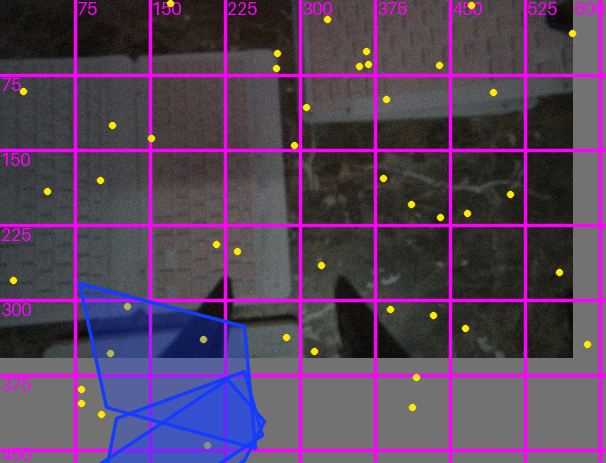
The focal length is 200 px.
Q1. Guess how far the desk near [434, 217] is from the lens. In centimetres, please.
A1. Estimated at 22.1 centimeters.

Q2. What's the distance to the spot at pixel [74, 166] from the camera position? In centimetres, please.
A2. I'd estimate 20.0 centimeters.

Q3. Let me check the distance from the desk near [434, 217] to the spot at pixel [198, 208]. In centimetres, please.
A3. That's roughly 25.3 centimeters.

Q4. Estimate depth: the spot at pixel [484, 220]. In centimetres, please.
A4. Approximately 22.4 centimeters.

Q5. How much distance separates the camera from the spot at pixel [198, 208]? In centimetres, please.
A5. Its depth is about 20.5 centimeters.

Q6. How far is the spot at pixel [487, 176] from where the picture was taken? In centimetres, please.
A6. 22.7 centimeters, roughly.

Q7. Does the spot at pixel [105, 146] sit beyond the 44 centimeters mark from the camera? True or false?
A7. false

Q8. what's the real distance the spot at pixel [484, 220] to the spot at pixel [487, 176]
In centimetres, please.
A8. I'd say 4.7 centimeters.

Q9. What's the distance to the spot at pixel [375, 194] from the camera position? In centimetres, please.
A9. The camera is 21.9 centimeters from the spot at pixel [375, 194].

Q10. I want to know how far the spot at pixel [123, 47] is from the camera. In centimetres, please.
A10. It's roughly 21.5 centimeters from the lens.

